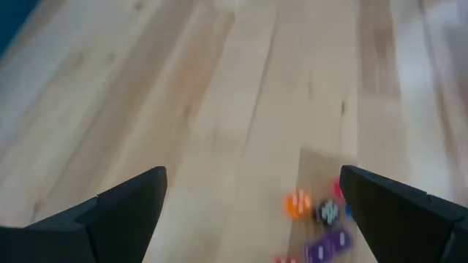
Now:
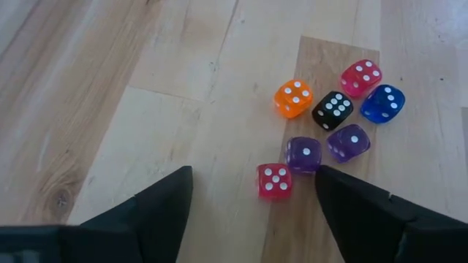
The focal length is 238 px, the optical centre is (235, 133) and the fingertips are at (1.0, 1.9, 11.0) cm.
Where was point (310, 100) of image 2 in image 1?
[310, 204]
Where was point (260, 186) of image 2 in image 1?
out of view
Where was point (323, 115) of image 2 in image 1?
[320, 220]
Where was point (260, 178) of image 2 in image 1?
out of view
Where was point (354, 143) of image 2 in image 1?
[342, 246]
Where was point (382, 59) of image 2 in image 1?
[360, 165]
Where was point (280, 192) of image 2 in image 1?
out of view
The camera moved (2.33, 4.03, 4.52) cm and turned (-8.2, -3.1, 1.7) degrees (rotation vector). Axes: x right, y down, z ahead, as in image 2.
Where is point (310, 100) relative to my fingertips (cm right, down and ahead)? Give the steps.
Match in image 1: (310, 204)
Lens distortion: small
Without the rotation = (310, 204) rotated by (8.2, 3.1, -1.7) degrees = (323, 167)
Shift in y = 167 − 100 = 67 px
Pixels from centre = 167 − 133 = 34 px
Depth = (focal length × move down − pixels from centre × move ahead) ÷ shift = (238 × 4.03 − 34 × 4.52) ÷ 67 = (959.14 − 153.68) ÷ 67 = 805.46 ÷ 67 = 12.0 cm
Right of the camera = (x − centre x) × depth ÷ focal length = (310 − 235) × 12.0 ÷ 238 = 3.8 cm
Down from the camera = (y − centre y) × depth ÷ focal length = (100 − 133) × 12.0 ÷ 238 = -1.7 cm
From the fingertips = (right, down, depth) − fingertips = (3.8, -1.7, 12.0) − (1.0, 1.9, 11.0) = (2.8, -3.6, 1.0) cm
Would closing now pinch that exact spot? no
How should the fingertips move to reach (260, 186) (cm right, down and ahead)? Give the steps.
Match in image 1: out of view, so can't triangulate
Depth by eye ≈ 10.2 cm
Right of the camera = (x − centre x) × depth ÷ focal length = (260 − 235) × 10.2 ÷ 238 = 1.1 cm
Down from the camera = (y − centre y) × depth ÷ focal length = (186 − 133) × 10.2 ÷ 238 = 2.3 cm
From the fingertips = (right, down, depth) − fingertips = (1.1, 2.3, 10.2) − (1.0, 1.9, 11.0) = (0.1, 0.4, -0.8) cm
Would closing now pinch that exact spot? yes
